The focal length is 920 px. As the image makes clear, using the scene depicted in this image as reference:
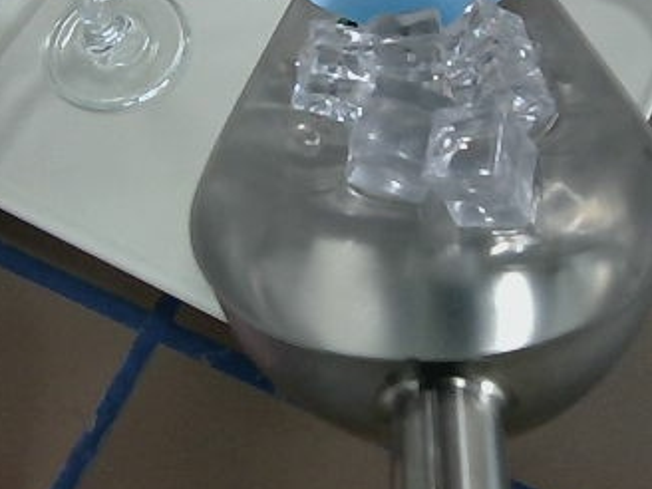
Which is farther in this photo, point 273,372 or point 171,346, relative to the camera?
point 171,346

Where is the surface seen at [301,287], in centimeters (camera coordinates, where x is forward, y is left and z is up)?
(16.4, 0.4, -0.7)

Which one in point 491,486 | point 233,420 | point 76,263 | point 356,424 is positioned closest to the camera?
point 491,486

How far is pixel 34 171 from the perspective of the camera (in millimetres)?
423

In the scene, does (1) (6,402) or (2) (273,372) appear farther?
(1) (6,402)

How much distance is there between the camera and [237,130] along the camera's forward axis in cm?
19.1

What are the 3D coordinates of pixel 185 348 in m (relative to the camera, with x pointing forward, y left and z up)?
(0.383, 0.057, -0.042)

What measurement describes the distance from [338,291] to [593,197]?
0.169 feet

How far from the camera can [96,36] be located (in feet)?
1.423

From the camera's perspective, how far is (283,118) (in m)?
0.189

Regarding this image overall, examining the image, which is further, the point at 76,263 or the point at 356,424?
the point at 76,263

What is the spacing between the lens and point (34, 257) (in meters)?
0.408

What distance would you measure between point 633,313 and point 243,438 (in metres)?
0.230

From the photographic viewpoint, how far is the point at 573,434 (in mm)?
348

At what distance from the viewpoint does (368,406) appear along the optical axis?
158 millimetres

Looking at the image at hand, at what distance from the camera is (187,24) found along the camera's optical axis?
44.2 cm

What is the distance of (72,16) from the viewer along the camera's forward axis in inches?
17.65

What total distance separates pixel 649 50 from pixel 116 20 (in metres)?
0.247

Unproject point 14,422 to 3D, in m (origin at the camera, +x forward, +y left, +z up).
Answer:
(0.383, 0.124, -0.070)

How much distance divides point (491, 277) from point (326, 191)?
37 millimetres

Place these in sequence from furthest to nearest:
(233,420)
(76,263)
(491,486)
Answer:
(76,263)
(233,420)
(491,486)

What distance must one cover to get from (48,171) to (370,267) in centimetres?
29.3

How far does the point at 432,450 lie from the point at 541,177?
0.059m
